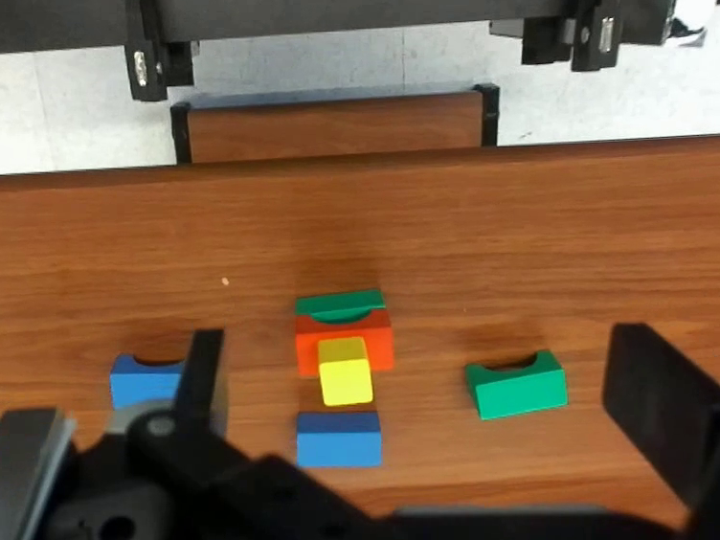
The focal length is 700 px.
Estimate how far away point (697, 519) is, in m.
0.086
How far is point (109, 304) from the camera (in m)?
0.491
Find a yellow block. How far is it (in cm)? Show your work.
Location: (347, 372)
Edge pixels: (341, 339), (348, 405)
Size in the image = √((348 − 341)² + (405 − 339)²) = 66 px
Physical size ≈ 3.9 cm
Distance = focal length × physical size / size in the image = 700 × 3.9 / 66 = 41.4 cm
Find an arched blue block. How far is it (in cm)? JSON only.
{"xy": [143, 381], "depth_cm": 48.1}
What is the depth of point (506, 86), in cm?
112.5
